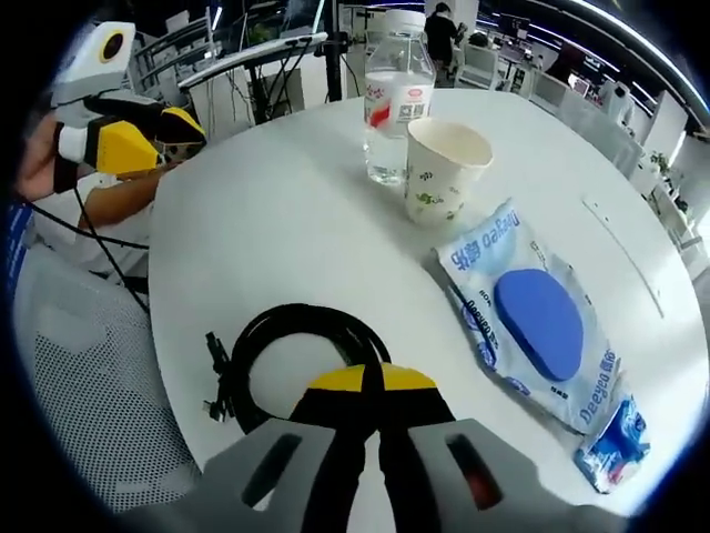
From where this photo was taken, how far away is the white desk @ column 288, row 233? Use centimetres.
Around 19.8 cm.
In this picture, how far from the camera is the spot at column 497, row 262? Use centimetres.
Around 17.1 cm.
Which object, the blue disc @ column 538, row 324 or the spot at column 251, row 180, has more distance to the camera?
The spot at column 251, row 180.
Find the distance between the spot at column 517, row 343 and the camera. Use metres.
Around 0.140 m.
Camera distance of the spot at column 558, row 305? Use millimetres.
Around 144 mm.
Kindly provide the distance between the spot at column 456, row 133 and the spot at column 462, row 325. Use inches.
Around 6.1 in.
